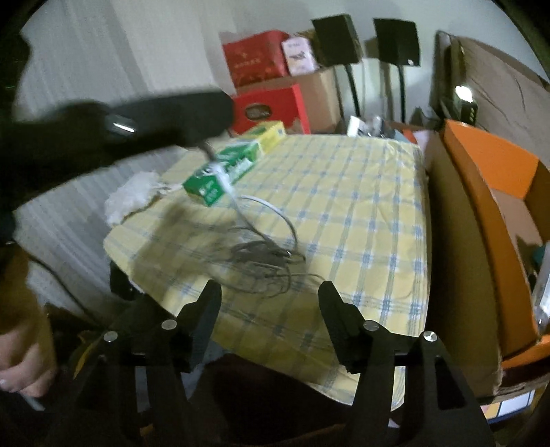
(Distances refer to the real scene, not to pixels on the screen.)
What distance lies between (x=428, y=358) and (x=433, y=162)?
0.309 meters

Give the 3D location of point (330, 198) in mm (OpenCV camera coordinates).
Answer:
(80, -39, 268)

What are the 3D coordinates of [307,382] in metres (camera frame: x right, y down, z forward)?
(0.029, 0.119, 0.131)

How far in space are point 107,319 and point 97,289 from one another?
0.141m

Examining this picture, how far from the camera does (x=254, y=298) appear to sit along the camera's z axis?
200mm

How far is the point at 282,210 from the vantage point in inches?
10.89

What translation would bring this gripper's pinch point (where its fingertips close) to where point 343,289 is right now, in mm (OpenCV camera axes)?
(67, 20, 52)

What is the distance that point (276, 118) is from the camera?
0.709m

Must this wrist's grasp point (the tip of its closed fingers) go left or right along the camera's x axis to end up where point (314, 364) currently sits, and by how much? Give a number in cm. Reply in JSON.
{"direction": "right", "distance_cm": 3.4}

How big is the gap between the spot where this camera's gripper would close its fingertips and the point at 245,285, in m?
0.090

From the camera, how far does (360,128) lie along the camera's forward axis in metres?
0.643

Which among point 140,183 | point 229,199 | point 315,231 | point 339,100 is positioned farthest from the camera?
point 339,100

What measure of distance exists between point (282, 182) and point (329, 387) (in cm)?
27.6

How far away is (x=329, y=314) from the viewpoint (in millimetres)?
89

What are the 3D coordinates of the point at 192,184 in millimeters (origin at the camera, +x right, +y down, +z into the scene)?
(-124, -69, 319)

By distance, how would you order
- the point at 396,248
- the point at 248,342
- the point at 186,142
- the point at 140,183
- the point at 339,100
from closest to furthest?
the point at 186,142 < the point at 248,342 < the point at 396,248 < the point at 140,183 < the point at 339,100

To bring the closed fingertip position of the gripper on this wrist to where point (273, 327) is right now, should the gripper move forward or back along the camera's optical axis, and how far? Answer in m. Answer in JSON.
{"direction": "forward", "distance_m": 0.044}

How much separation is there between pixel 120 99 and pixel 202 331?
679 mm

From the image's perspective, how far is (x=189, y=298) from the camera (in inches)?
8.55

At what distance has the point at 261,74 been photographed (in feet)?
2.139

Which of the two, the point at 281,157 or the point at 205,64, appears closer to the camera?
the point at 281,157

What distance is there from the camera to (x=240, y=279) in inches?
8.66

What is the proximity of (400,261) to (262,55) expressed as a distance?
803mm

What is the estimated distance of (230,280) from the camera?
0.222 m

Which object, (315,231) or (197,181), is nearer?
(315,231)

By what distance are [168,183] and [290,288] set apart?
39.6 centimetres

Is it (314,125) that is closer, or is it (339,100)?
(314,125)
